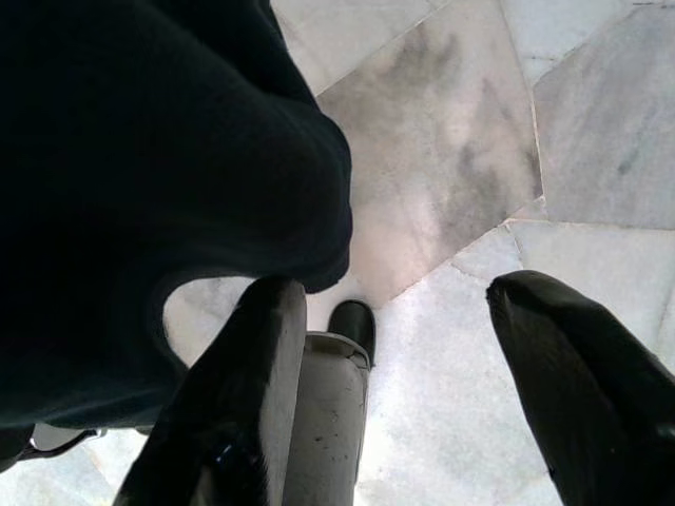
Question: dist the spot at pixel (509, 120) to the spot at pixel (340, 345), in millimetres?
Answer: 472 mm

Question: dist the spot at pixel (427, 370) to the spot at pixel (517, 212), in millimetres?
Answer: 268 mm

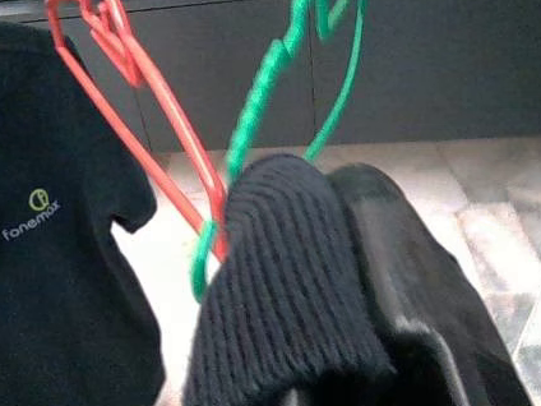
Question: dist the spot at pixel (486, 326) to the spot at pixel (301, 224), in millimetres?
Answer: 31 mm

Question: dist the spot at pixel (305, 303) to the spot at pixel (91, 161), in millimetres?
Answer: 524 mm

